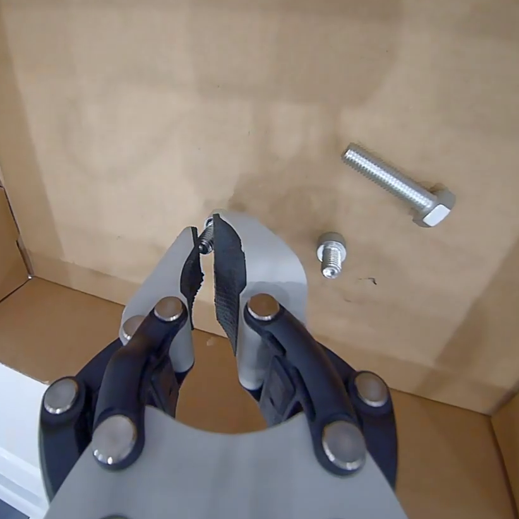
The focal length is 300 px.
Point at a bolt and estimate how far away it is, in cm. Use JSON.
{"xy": [432, 209], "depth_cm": 9.9}
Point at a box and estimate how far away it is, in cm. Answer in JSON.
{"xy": [59, 89], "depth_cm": 13.9}
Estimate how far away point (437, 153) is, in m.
0.100
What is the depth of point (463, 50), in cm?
8.4
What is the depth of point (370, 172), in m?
0.105
